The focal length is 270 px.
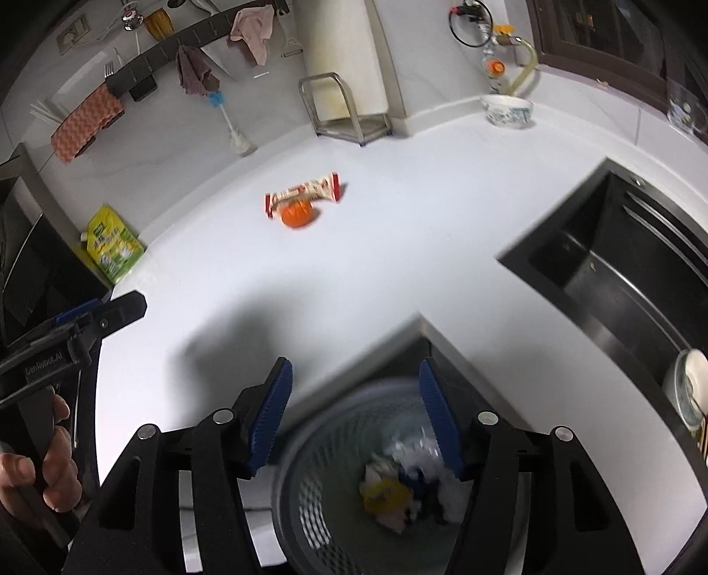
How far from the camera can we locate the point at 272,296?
28.8 cm

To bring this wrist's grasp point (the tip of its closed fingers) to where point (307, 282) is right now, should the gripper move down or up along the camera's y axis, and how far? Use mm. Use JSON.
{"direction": "up", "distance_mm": 56}

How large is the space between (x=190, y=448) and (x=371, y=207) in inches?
12.96

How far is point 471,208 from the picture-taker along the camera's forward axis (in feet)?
0.95

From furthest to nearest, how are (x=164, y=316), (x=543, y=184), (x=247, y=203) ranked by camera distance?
(x=247, y=203) → (x=164, y=316) → (x=543, y=184)

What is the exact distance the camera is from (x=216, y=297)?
316mm

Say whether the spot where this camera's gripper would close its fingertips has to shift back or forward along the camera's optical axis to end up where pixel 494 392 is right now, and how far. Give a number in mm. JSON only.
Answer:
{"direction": "forward", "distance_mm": 45}

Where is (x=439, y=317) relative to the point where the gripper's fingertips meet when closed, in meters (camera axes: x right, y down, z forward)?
(0.069, -0.023, 0.090)

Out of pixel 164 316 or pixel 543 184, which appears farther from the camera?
pixel 164 316

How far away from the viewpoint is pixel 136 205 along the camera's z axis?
471 mm

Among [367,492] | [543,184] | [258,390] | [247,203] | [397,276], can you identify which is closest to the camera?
[258,390]

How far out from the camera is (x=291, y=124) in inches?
22.47

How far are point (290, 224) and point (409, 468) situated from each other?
1.384 feet

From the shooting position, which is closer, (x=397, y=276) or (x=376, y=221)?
(x=397, y=276)

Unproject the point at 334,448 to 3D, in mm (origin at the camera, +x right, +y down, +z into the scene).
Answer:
(-26, 183, 305)

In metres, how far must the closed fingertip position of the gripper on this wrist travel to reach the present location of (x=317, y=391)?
0.10

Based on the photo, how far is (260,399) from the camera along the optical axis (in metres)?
0.09

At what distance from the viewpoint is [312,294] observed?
27.3 cm

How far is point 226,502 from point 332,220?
1.102 feet

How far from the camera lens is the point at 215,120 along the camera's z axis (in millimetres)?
465

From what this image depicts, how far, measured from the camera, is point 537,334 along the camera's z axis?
7.21 inches

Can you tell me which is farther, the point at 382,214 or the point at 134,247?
the point at 134,247

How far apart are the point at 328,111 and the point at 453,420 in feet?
2.09

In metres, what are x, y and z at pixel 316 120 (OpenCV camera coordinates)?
(-0.099, -0.458, 0.576)

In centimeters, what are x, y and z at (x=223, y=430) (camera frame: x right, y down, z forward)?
(-3.9, 3.8, 6.8)

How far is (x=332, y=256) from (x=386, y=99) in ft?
0.99

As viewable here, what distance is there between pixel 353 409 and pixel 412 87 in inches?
22.01
